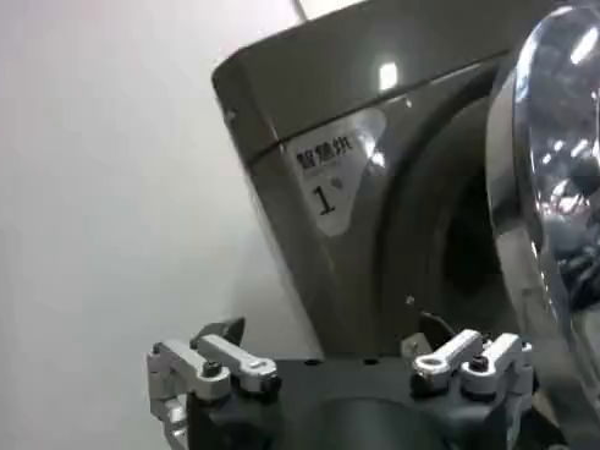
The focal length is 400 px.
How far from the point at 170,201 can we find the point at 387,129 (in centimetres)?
83.5

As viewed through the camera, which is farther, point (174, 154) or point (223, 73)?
point (174, 154)

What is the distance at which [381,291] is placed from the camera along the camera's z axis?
0.434m

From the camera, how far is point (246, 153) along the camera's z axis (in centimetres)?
47.3

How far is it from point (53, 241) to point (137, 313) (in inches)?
11.84

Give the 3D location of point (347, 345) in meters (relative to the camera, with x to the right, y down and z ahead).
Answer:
(0.052, 0.130, 0.434)

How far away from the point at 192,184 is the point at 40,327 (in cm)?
52.9

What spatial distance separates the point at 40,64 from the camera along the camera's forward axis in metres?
1.222

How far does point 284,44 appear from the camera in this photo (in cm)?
48.0

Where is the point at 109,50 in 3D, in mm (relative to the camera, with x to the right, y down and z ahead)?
(-575, -527, 1246)

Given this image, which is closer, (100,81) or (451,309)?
(451,309)

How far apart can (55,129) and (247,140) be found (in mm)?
965

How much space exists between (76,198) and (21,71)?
0.433 meters

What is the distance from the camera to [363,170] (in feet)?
1.452

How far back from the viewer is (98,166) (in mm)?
1158

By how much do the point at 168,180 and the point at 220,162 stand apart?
0.156 metres

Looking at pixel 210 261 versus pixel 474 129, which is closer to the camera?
pixel 474 129

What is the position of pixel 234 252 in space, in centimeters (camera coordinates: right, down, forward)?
(-18.0, 7.6, 112.1)

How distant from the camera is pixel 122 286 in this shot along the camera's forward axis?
108.3cm

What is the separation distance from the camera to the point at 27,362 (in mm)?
1026

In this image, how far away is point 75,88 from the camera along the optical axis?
3.971ft
